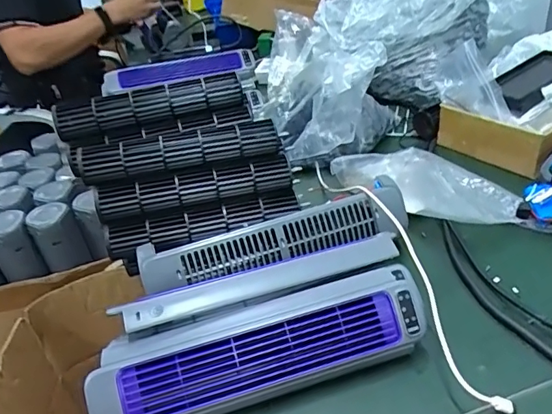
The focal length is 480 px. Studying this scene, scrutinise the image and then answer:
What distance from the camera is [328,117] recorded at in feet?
2.277

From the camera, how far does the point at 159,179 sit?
0.548 meters

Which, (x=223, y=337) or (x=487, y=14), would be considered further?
(x=487, y=14)

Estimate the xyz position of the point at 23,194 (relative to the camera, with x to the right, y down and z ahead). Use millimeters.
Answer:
(-492, -23, 933)

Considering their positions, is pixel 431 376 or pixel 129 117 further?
pixel 129 117

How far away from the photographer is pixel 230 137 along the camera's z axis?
562 mm

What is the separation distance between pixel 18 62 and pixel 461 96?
0.924 m

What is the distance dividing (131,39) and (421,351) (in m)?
1.091

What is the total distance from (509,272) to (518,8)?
0.632 m

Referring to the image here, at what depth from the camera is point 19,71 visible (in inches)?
43.26

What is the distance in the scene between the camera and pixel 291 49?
87.9cm

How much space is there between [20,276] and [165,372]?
0.600 m

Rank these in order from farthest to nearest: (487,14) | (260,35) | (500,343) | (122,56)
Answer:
(122,56) > (260,35) > (487,14) > (500,343)

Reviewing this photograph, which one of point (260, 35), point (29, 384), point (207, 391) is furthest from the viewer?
point (260, 35)

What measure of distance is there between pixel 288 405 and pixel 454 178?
375 millimetres

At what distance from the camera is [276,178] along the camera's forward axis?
0.564 metres

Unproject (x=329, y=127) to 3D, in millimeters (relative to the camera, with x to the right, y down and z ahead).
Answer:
(78, -117, 703)

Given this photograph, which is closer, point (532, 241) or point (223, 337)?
point (223, 337)

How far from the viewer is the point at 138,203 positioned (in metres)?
0.528

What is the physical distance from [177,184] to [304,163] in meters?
0.238

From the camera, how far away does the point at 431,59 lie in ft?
2.763

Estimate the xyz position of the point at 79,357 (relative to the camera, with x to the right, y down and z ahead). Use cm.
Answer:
(-37.5, 28.8, 91.6)

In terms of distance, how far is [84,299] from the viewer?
876 millimetres
